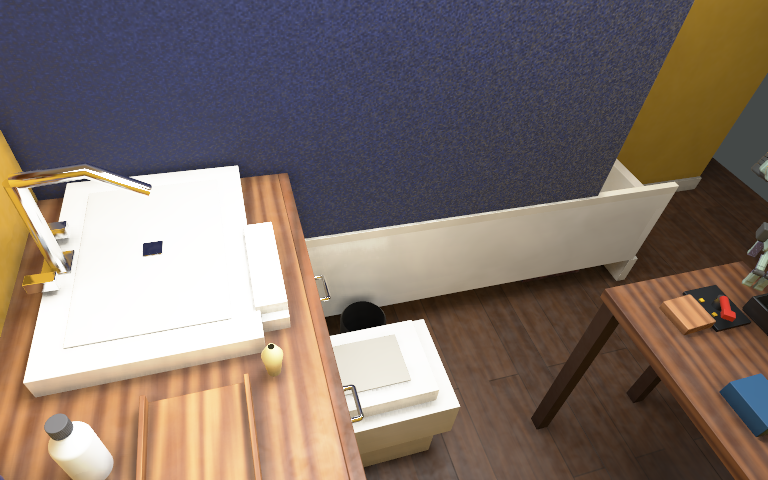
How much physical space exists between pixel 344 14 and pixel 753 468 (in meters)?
1.411

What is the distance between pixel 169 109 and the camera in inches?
50.34

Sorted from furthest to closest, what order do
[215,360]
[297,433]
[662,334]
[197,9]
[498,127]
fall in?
1. [498,127]
2. [662,334]
3. [197,9]
4. [215,360]
5. [297,433]

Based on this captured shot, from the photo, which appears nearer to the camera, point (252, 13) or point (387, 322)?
point (252, 13)

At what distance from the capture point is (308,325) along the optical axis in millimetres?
1137

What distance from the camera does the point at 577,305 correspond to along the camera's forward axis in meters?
2.459

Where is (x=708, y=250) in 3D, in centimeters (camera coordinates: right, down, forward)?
(182.1, 5.9, 282.1)

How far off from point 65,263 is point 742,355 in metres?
1.700

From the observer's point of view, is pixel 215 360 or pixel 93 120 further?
pixel 93 120

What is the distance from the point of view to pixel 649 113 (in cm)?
264.7

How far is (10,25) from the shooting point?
105.4 cm

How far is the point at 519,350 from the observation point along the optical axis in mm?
2246

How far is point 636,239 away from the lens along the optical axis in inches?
92.17

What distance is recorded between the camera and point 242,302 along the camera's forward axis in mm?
1100

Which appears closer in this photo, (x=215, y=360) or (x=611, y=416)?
(x=215, y=360)

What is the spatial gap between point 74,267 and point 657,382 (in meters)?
2.051

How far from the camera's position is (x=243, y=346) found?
1045mm

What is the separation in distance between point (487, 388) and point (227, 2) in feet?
5.570

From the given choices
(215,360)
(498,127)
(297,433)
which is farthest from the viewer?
(498,127)

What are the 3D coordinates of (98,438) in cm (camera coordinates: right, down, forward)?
(-47.8, 33.2, 84.1)

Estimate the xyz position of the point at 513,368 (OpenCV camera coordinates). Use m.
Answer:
(0.561, 0.557, 2.178)

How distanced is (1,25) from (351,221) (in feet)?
3.438

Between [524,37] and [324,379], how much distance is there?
108.1 centimetres
